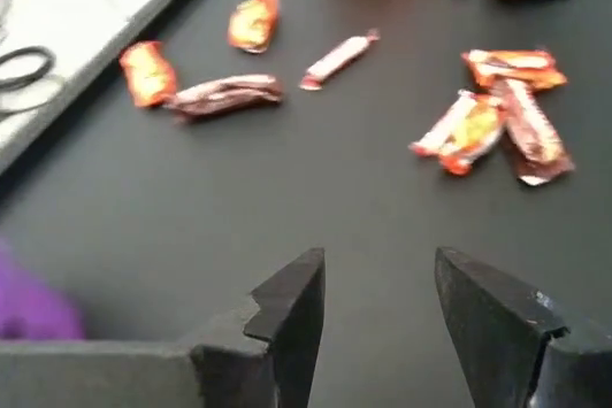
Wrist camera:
Work out how much the end effector should move sideways and vertically to point at the orange packet at (146, 67). [meters]

left 0.197, up 0.058

What move in the plane at right angles to the fingers makes the tool tip face the orange-red packet at (523, 64) head-on (meters)?

right 0.141, up 0.060

What's the distance from my viewpoint to the orange packet at (146, 67) (meters)?

0.348

camera to the orange-red packet at (523, 64) distance pls
[meters]

0.314

